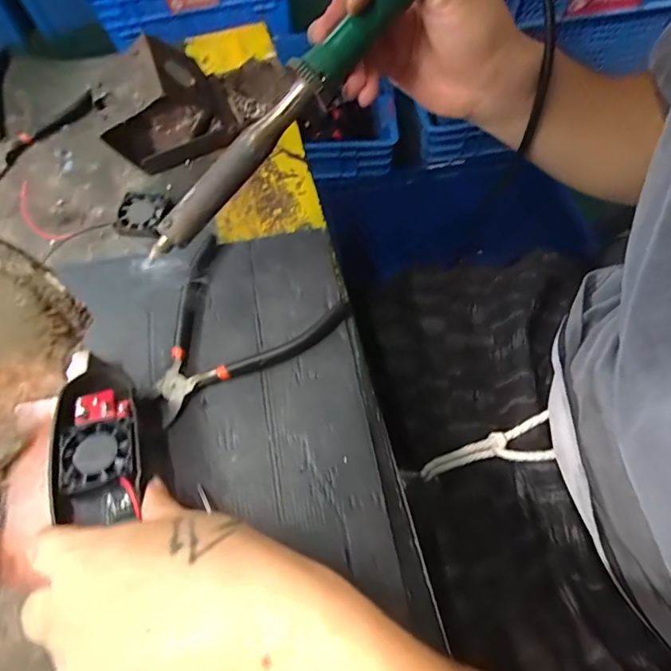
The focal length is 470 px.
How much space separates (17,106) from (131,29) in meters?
1.117

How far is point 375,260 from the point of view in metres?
1.162

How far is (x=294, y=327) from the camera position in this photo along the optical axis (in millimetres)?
350

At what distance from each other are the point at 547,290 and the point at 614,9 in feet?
2.340

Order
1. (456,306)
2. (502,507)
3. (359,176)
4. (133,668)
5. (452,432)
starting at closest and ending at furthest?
(133,668), (502,507), (452,432), (456,306), (359,176)

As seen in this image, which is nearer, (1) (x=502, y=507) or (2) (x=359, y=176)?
(1) (x=502, y=507)

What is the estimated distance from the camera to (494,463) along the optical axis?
402mm

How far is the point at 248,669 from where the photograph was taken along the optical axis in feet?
0.565

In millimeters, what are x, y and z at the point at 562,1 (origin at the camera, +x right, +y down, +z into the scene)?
(384, -564, 798)

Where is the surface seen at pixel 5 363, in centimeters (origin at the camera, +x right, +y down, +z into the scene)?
(-20.3, 1.7, 29.0)

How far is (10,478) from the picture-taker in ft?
0.974

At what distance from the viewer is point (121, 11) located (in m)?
1.274

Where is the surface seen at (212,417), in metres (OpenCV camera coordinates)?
(-0.086, 0.057, 0.329)

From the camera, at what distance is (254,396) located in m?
0.336

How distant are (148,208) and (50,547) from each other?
0.286 m

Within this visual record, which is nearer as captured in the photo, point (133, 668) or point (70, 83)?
point (133, 668)

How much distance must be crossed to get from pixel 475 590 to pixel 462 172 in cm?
93.4

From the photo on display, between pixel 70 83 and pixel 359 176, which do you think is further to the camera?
pixel 359 176

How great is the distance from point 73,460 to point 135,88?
28.7 cm

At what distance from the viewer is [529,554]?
36.9 cm

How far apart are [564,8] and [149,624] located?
1.034 meters

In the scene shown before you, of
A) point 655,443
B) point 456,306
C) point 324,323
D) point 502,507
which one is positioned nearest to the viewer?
point 655,443

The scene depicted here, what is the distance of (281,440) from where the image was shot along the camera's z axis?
32.0cm
